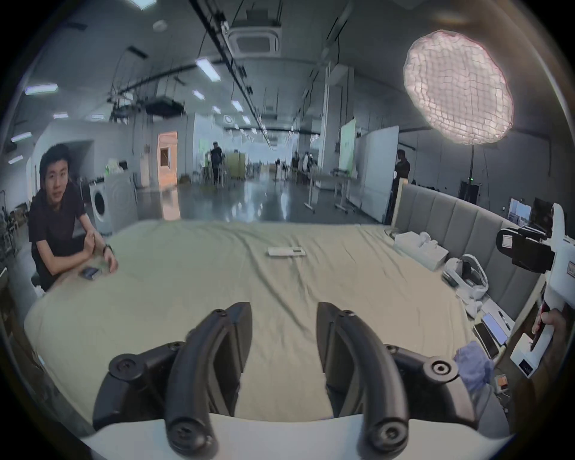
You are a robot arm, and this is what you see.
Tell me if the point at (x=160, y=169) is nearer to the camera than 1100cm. Yes
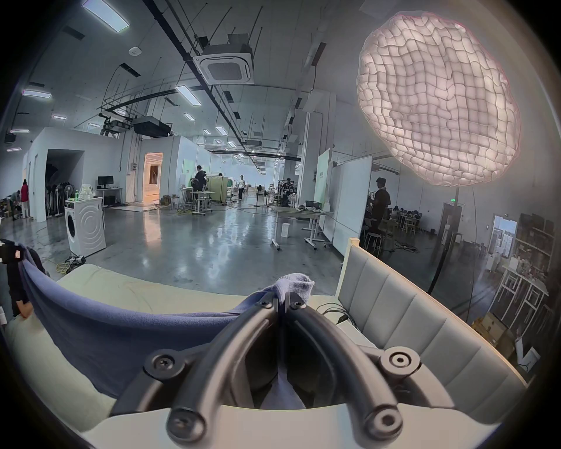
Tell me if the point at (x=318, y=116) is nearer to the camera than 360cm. No
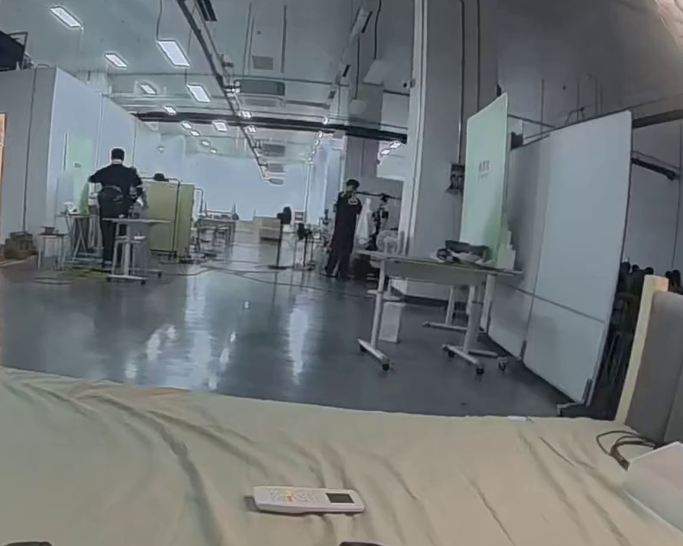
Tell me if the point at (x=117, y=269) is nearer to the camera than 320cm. No
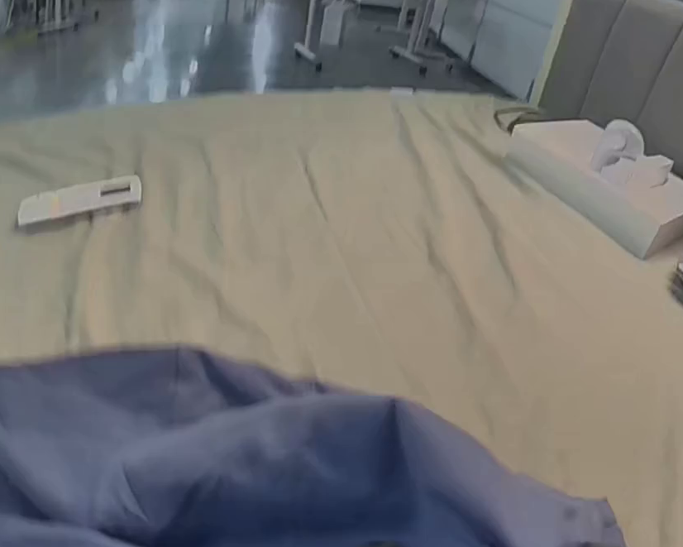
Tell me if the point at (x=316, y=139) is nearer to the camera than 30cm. No
